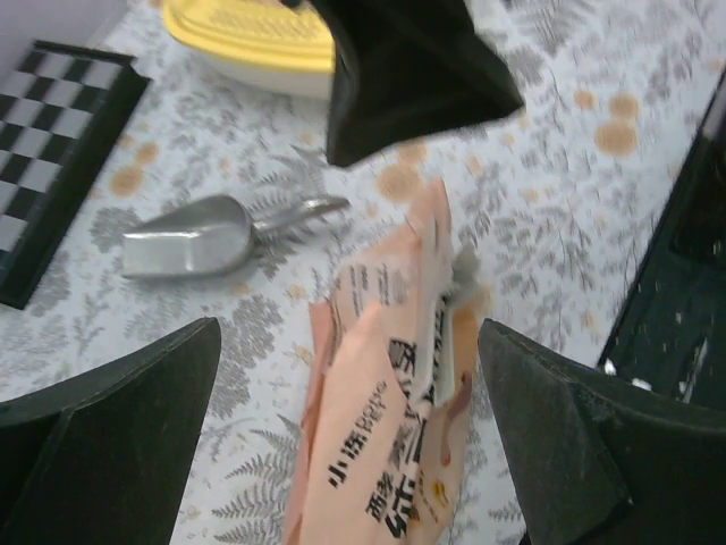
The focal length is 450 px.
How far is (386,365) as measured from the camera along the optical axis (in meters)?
0.29

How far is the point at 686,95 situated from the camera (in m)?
0.45

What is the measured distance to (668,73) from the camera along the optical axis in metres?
0.46

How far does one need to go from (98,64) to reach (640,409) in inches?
25.20

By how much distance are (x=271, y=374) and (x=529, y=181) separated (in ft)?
1.02

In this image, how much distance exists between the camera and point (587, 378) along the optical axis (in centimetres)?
9.4

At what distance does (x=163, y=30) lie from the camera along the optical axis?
58.8 centimetres

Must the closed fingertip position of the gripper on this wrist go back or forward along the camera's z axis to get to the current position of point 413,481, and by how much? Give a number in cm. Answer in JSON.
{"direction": "forward", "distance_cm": 9.1}

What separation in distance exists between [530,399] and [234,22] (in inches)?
18.46

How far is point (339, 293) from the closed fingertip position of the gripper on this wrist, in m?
0.20

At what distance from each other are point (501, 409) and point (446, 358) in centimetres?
10.8

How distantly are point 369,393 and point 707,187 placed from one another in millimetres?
377

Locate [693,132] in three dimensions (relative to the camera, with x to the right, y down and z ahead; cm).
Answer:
(33.4, -14.2, 43.3)

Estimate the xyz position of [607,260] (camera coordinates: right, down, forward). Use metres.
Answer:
(0.231, -0.015, 0.403)

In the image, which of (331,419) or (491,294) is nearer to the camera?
(331,419)

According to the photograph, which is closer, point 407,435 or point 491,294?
point 407,435

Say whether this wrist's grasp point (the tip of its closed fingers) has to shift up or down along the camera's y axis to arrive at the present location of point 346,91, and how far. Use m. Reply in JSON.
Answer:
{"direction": "up", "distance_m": 0.075}

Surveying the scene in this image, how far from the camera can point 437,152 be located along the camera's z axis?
0.47 m

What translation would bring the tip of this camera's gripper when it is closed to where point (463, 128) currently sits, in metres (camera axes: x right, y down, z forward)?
(0.041, -0.071, 0.010)

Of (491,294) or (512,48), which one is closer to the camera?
(491,294)

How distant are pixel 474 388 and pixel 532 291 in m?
0.10

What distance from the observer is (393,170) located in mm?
465

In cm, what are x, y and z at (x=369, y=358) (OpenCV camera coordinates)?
(1.0, 5.5, 29.9)

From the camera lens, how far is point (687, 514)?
6.1 cm

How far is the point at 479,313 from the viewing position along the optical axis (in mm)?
404

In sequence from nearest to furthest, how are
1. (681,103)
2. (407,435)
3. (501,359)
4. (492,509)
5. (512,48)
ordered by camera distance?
(501,359) → (407,435) → (492,509) → (681,103) → (512,48)

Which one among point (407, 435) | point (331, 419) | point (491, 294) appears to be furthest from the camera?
point (491, 294)
